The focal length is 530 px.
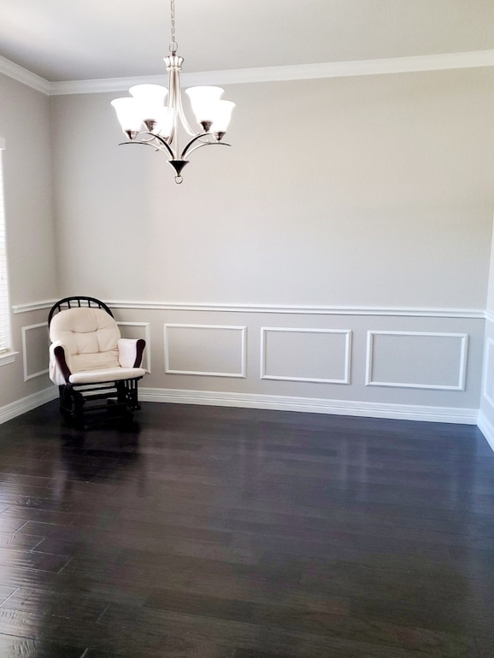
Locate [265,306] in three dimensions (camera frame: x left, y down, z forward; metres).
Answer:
(-0.16, -0.19, 4.51)

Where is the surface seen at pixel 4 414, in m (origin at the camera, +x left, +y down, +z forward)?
(1.94, 0.68, 4.22)

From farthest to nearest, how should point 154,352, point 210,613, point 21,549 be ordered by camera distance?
point 154,352 > point 21,549 > point 210,613

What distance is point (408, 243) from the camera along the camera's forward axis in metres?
4.20

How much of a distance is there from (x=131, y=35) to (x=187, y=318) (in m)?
2.20

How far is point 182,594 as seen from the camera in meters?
2.15

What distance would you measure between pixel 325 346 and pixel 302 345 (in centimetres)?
19

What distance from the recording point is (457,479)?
10.6 ft

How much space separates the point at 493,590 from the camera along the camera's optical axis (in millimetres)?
2185

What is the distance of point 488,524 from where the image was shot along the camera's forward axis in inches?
107

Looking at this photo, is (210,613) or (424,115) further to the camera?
(424,115)

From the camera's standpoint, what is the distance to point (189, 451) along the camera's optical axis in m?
3.65

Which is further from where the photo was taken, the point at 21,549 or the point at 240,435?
the point at 240,435

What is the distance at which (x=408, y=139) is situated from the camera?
13.5 feet

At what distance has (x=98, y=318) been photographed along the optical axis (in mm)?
4609

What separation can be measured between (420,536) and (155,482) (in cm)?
152

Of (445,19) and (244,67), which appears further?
(244,67)

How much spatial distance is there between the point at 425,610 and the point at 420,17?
3256 millimetres

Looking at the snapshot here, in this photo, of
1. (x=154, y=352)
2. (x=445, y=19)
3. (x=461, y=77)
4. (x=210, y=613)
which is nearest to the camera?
(x=210, y=613)

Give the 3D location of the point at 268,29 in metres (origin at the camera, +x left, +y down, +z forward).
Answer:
(-0.14, -1.93, 3.45)

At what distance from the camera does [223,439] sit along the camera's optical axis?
3.89m

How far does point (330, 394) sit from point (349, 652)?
274cm

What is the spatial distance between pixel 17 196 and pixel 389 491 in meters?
3.61
